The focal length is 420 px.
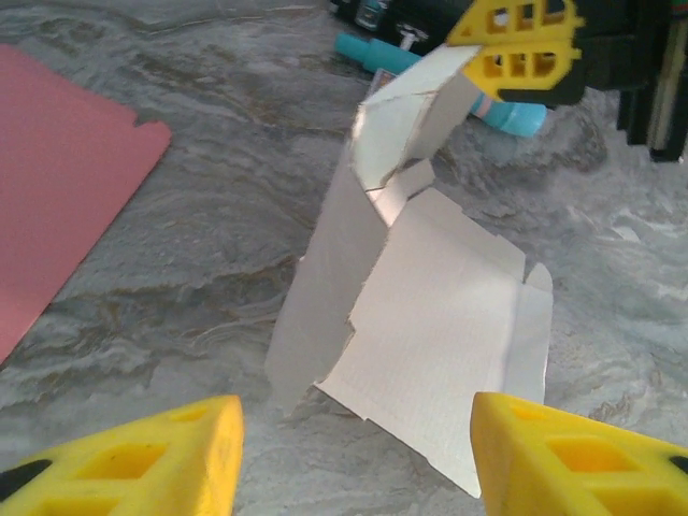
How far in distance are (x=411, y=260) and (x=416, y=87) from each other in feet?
0.722

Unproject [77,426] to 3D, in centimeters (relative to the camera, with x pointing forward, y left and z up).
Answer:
(23.3, 15.2, -9.4)

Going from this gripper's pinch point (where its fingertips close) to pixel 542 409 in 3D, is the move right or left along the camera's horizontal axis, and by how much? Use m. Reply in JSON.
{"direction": "right", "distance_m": 0.035}

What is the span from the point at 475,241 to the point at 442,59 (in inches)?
9.19

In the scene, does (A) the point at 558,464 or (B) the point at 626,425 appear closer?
(A) the point at 558,464

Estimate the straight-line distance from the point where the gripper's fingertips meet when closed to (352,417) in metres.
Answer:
0.200

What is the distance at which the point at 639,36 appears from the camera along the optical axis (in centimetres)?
14.8

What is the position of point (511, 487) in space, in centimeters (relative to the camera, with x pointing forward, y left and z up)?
(7.1, -2.8, -3.9)

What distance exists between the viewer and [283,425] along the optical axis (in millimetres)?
265

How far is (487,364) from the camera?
329 mm

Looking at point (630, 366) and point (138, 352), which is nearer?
point (138, 352)

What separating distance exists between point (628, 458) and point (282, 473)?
0.750 feet

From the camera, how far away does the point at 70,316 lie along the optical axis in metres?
0.258

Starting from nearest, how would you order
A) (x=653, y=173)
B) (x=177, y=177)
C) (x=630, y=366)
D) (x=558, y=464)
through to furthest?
(x=558, y=464)
(x=177, y=177)
(x=630, y=366)
(x=653, y=173)

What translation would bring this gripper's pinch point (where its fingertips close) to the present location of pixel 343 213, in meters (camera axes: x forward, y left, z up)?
(0.034, 0.003, 0.049)

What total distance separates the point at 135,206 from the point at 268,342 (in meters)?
0.139

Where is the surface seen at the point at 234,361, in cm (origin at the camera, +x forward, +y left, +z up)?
(27.5, 7.5, -6.7)

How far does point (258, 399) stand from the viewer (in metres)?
0.268

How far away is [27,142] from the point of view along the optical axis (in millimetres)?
289

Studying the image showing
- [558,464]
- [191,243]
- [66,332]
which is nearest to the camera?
[558,464]

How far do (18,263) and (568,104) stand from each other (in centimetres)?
31.5

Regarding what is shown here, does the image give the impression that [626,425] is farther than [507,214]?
No

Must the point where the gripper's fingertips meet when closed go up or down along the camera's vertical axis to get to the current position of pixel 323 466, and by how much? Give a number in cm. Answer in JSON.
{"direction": "down", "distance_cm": 9.4}

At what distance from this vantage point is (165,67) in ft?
1.235

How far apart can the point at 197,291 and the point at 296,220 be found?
96 millimetres

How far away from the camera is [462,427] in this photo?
29.9cm

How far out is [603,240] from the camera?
44.0 cm
